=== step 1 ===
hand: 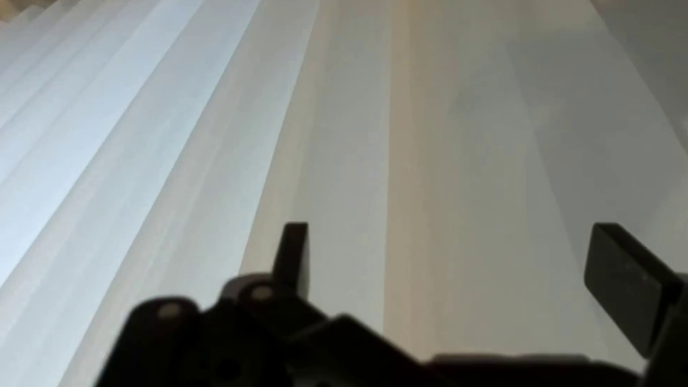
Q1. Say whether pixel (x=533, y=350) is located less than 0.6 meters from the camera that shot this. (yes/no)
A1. yes

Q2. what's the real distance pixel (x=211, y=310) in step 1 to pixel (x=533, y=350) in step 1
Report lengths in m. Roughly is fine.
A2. 0.23 meters

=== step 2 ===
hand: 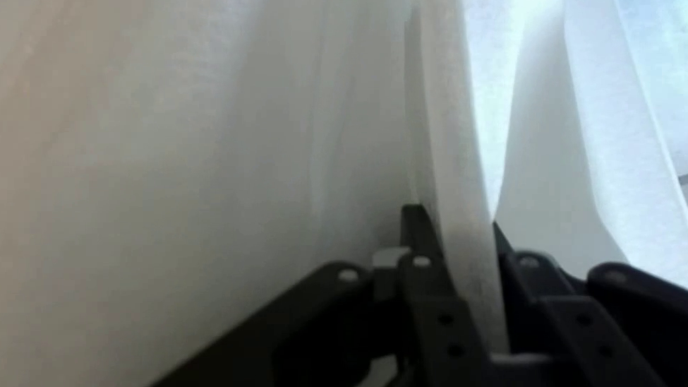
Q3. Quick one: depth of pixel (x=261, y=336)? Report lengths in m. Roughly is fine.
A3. 0.10 meters

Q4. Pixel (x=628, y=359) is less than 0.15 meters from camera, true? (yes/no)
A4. yes

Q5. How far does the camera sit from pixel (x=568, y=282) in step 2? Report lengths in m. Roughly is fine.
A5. 0.12 meters

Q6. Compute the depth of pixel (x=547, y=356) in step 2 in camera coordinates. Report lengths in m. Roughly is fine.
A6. 0.10 meters

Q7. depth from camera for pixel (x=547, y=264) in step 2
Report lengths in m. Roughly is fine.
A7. 0.13 meters

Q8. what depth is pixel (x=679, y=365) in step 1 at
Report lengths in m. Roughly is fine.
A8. 0.09 meters

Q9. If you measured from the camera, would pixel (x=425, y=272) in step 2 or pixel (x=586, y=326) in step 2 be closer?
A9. pixel (x=586, y=326) in step 2

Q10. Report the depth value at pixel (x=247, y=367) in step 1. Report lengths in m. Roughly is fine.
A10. 0.12 meters

